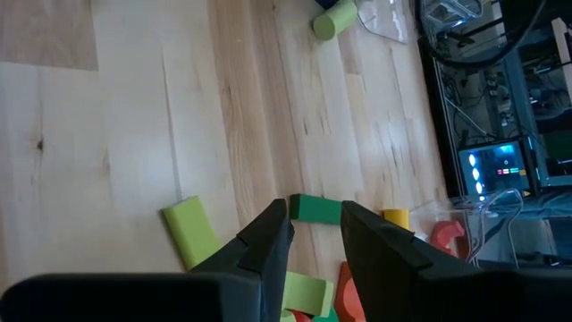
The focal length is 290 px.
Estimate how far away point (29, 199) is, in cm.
16.0
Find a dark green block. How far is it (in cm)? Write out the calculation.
Position in the image: (313, 209)
Edge pixels: (313, 222), (316, 196)
Size in the image = sqrt((316 - 313)^2 + (222 - 196)^2) = 26 px
True size ≈ 2.5 cm
Depth = focal length * true size / size in the image = 290 * 2.5 / 26 = 27.9 cm
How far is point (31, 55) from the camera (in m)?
0.170
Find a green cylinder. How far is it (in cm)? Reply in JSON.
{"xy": [331, 23], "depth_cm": 32.1}
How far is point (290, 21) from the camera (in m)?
0.316
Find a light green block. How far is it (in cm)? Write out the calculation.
Position in the image: (195, 240)
Edge pixels: (174, 240), (209, 225)
Size in the image = sqrt((209 - 174)^2 + (240 - 225)^2) = 38 px
True size ≈ 2.5 cm
Depth = focal length * true size / size in the image = 290 * 2.5 / 38 = 19.1 cm
